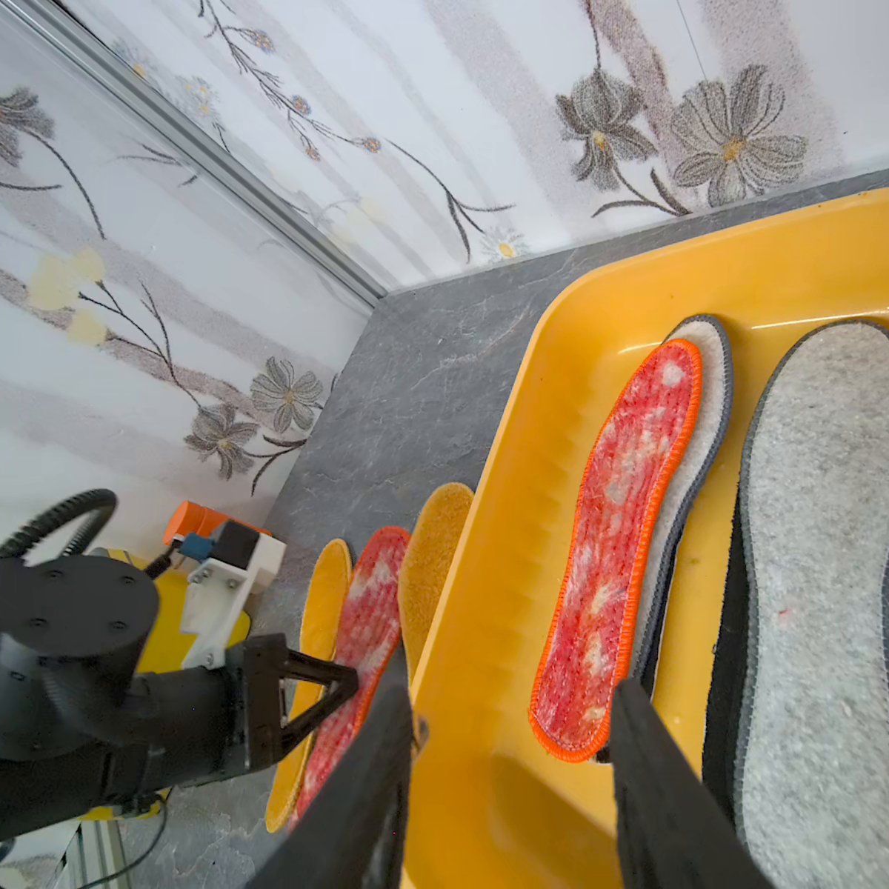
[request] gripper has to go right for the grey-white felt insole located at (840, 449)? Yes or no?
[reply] Yes
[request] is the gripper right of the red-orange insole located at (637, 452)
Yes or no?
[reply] No
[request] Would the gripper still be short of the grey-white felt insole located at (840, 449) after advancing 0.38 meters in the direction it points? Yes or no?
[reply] No
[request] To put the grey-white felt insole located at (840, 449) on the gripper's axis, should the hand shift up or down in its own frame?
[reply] Down
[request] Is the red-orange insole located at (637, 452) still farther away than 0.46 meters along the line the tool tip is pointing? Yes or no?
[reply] No
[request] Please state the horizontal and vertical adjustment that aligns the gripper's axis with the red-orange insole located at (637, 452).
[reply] Right by 0.083 meters, then down by 0.062 meters
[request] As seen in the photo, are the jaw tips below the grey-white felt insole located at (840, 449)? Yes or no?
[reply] Yes
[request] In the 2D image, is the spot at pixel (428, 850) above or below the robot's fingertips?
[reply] Below
